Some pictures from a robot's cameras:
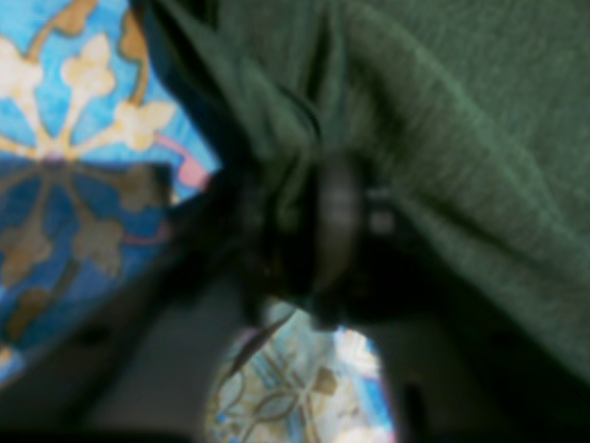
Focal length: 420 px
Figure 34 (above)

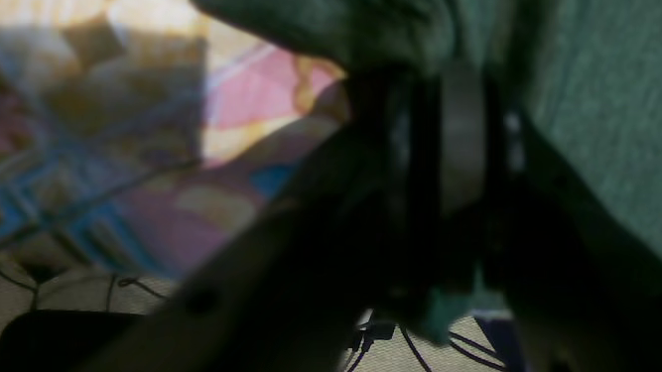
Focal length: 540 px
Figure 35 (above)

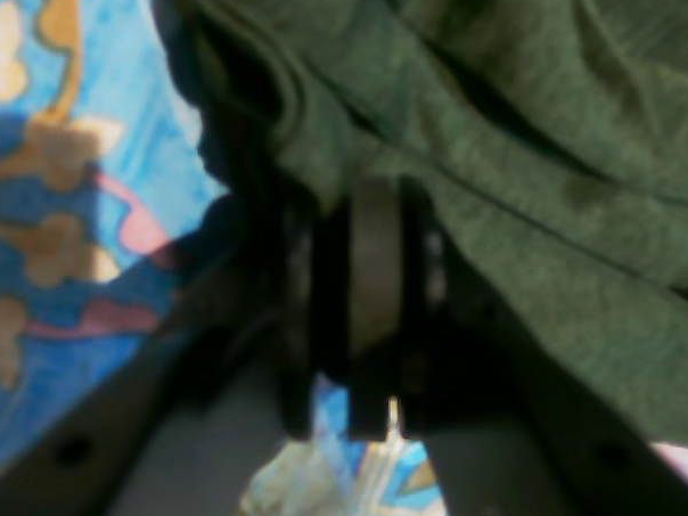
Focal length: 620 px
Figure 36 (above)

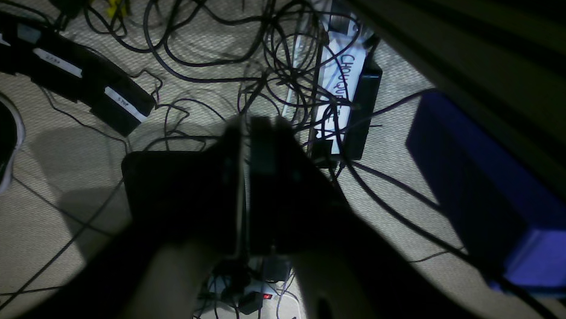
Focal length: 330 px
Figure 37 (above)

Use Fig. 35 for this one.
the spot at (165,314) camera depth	6.9 cm
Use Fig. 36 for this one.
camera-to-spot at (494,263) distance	12.2 cm
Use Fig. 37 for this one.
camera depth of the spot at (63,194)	85.2 cm
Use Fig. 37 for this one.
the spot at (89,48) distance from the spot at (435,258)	107.7 cm
